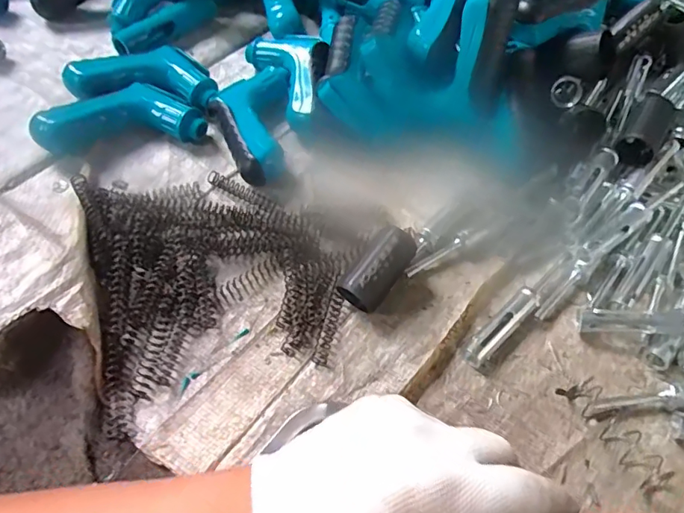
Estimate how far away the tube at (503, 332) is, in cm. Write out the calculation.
Edges: (531, 288), (471, 366)
Actual span ≈ 7.4 cm
Span in pixels = √((531 - 471)² + (366 - 288)²) = 98 px
Focal length ≈ 500 px
Depth = focal length · actual span / span in pixels = 500 · 7.4 / 98 = 37.8 cm
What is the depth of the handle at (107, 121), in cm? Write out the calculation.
Edges: (28, 130), (202, 113)
Actual span ≈ 16.3 cm
Span in pixels = √((202 - 28)² + (130 - 113)²) = 175 px
Depth = focal length · actual span / span in pixels = 500 · 16.3 / 175 = 46.6 cm
